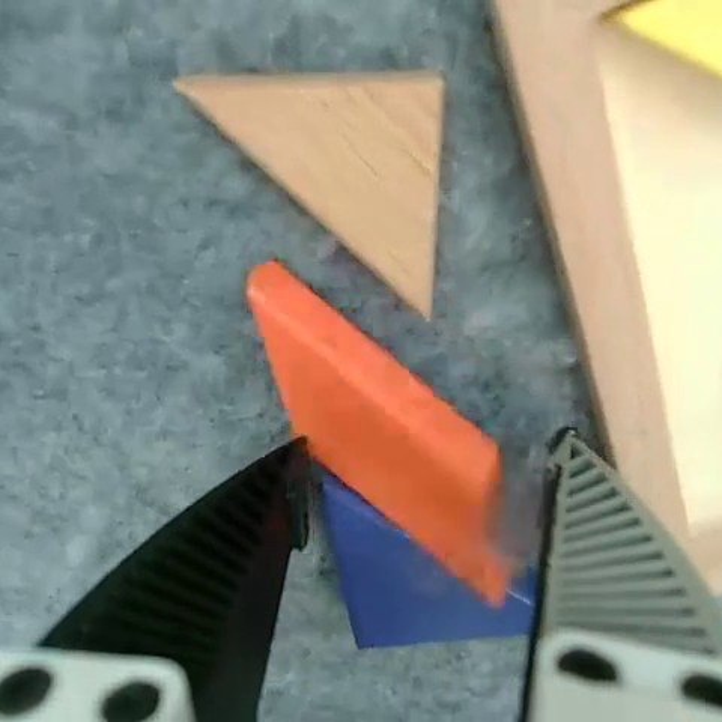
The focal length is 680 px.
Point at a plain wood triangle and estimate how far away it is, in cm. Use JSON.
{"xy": [348, 142], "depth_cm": 9.0}
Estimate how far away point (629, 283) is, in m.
0.101
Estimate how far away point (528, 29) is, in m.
0.081
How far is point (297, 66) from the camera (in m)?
0.090
